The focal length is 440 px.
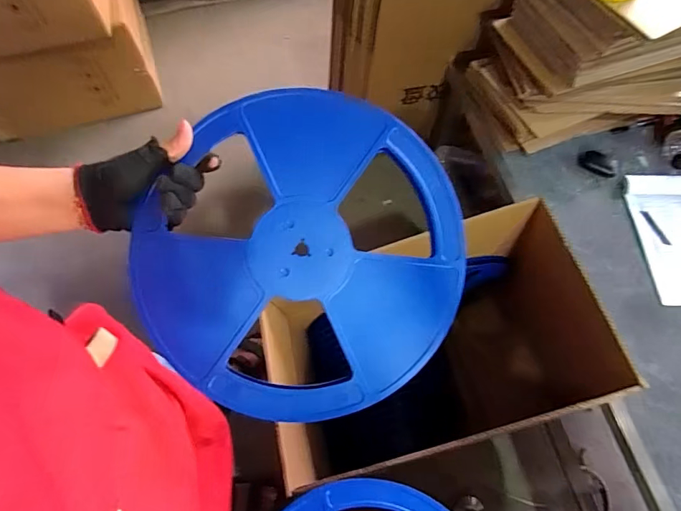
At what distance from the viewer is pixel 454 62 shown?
1217mm

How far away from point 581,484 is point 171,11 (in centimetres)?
236.4

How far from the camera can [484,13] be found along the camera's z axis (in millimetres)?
1080

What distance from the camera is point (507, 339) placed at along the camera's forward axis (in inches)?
46.35

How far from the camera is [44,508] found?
24.1cm

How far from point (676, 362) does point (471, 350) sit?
0.473m

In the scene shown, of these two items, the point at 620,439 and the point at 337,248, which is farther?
the point at 620,439

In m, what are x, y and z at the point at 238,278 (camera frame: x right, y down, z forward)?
(-0.099, 0.022, 0.425)

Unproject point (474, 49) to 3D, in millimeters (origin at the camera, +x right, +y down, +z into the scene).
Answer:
(363, -559, 1185)

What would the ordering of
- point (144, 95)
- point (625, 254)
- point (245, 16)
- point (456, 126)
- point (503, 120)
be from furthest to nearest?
point (245, 16) > point (144, 95) > point (456, 126) > point (503, 120) > point (625, 254)

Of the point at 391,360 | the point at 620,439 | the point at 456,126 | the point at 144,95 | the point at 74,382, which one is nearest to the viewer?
the point at 74,382

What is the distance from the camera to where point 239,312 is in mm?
418

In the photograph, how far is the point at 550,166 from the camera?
1.064m

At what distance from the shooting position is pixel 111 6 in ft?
5.403

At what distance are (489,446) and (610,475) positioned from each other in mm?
315

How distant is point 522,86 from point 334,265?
0.787 metres

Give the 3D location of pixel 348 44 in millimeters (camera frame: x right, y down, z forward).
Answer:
(22, -572, 1188)

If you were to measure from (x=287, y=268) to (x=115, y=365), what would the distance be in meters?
0.194

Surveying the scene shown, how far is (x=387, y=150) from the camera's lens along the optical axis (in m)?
0.450

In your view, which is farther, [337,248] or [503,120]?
[503,120]

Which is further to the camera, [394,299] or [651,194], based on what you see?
[651,194]

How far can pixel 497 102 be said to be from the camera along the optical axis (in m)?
1.063

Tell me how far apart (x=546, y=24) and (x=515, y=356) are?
0.781 metres
